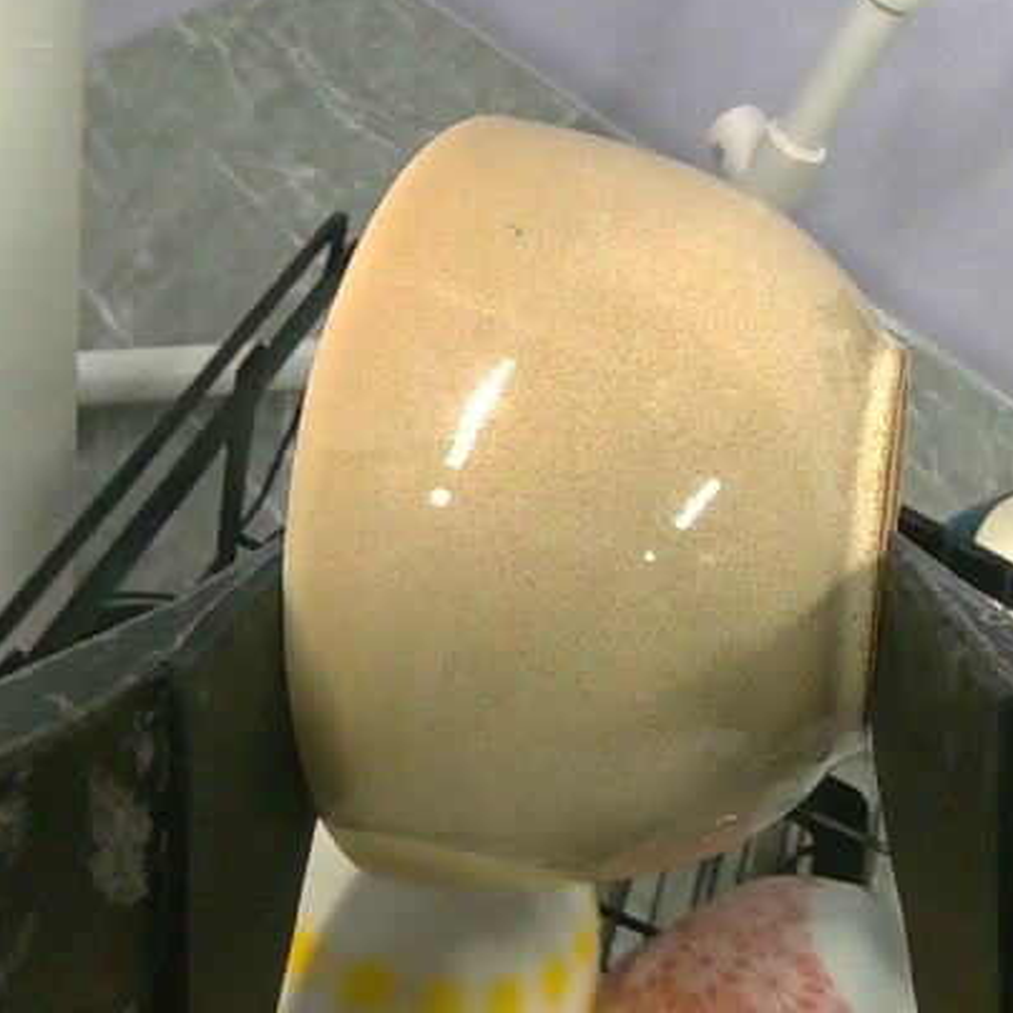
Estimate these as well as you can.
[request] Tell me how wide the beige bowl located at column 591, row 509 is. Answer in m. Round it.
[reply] 0.07
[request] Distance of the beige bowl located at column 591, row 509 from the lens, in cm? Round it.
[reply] 12
